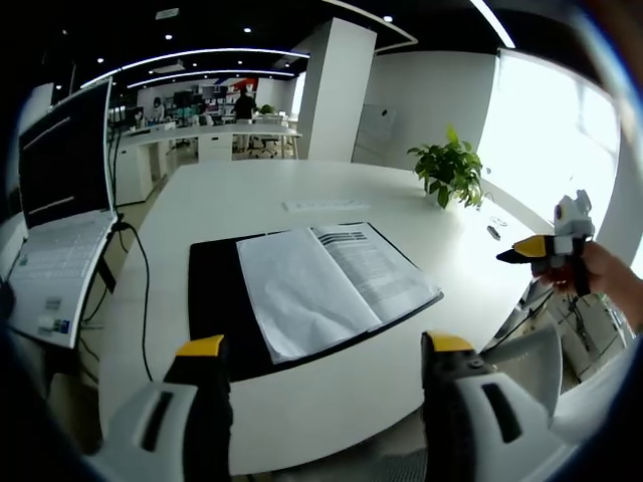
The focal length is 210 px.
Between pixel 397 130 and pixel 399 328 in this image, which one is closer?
pixel 399 328

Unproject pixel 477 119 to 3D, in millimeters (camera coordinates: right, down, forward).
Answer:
(1842, -1458, 1733)

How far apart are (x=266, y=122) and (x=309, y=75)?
1861 millimetres

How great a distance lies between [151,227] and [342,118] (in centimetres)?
293.6

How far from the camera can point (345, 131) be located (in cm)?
284.0

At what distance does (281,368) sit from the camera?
0.820ft

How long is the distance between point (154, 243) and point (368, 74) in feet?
10.836

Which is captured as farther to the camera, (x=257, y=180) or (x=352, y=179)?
(x=352, y=179)

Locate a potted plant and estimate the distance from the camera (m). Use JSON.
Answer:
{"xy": [449, 171], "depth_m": 0.770}

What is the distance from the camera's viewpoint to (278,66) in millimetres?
5008

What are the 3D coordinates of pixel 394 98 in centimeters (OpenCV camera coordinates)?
(113.7, -231.8, 275.4)

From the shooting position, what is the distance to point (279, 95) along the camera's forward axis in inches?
227.64

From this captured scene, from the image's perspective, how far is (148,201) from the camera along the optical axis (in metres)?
1.925

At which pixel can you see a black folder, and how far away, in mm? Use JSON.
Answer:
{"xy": [213, 291], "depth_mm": 331}

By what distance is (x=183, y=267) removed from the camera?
359 mm

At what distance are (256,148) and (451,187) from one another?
4.444 meters

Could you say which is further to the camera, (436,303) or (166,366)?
(436,303)

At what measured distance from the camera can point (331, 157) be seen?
118.75 inches

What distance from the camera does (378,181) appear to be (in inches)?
41.26

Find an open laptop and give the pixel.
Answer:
(60, 231)
